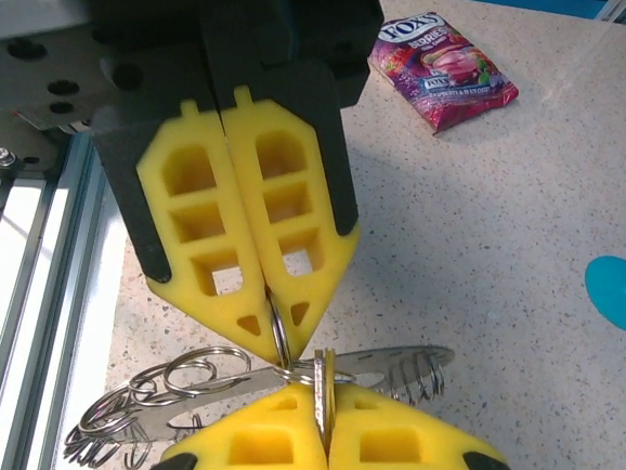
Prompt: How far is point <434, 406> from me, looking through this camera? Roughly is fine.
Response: Approx. 29 cm

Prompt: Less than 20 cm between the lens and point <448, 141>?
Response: No

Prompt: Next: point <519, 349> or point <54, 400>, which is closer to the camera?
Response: Point <54, 400>

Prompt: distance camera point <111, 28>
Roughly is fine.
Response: Approx. 9 cm

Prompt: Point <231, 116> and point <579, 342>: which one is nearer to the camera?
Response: Point <231, 116>

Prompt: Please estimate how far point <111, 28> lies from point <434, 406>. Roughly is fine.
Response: Approx. 29 cm

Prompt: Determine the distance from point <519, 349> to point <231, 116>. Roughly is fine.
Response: Approx. 31 cm

